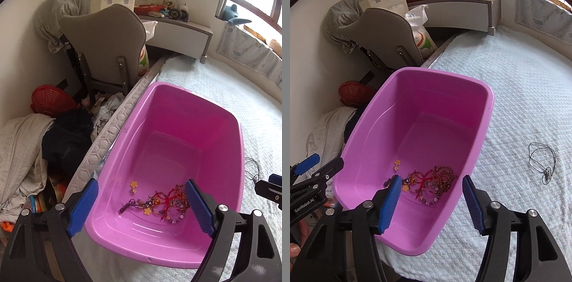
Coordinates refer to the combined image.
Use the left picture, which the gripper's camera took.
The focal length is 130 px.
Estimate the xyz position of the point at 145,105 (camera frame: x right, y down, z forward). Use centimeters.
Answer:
(0.9, -7.3, 26.5)

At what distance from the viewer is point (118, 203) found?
1.053ft

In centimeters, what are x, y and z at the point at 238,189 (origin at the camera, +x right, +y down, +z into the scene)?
(18.4, 9.0, 18.7)

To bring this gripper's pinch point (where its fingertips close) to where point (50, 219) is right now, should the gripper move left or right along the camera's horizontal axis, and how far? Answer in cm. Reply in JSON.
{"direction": "left", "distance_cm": 5.4}

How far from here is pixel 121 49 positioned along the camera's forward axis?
48.0cm

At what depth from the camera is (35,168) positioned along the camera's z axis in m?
0.503

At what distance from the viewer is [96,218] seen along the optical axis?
167 millimetres

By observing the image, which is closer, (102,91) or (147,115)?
(147,115)

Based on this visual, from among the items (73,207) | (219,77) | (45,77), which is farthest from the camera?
(45,77)

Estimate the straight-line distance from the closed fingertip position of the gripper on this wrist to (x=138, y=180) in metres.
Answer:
0.245

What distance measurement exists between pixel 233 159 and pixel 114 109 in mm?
567

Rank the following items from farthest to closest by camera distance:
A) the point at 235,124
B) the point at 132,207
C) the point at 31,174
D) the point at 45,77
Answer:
the point at 45,77 > the point at 31,174 > the point at 132,207 > the point at 235,124

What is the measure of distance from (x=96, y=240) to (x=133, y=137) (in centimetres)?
20.1

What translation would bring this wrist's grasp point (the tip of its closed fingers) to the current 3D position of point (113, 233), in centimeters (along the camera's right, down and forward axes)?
(-4.7, 11.3, 4.8)

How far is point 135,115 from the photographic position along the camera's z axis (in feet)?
0.790

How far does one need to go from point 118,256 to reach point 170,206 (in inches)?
8.21

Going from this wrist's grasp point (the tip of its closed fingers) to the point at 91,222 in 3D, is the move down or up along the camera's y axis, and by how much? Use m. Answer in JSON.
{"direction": "down", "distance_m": 0.074}

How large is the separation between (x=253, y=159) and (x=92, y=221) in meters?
0.613

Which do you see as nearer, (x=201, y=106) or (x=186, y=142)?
(x=201, y=106)

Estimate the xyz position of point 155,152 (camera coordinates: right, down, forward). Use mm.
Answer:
(46, 36, 407)

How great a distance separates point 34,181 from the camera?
1.689 ft

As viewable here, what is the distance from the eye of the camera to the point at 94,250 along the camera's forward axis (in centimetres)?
25.0

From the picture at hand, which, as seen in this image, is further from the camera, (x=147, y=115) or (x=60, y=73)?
(x=60, y=73)

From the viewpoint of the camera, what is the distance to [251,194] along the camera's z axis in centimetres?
34.9

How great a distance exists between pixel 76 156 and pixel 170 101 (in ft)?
1.489

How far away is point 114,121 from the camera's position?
1.572 ft

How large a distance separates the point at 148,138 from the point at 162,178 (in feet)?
0.451
